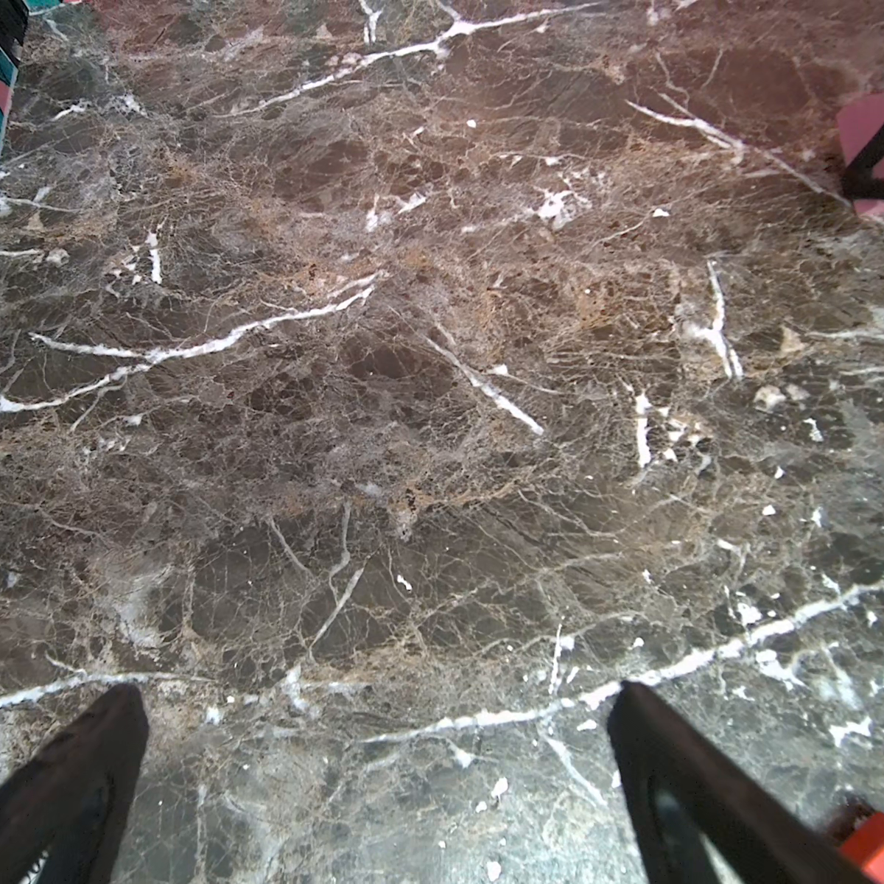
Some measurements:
Question: Looking at this frame, how far are the fingertips from the light pink block near (860,118), in centimetres? No need to be exact. Just the number.
Answer: 42

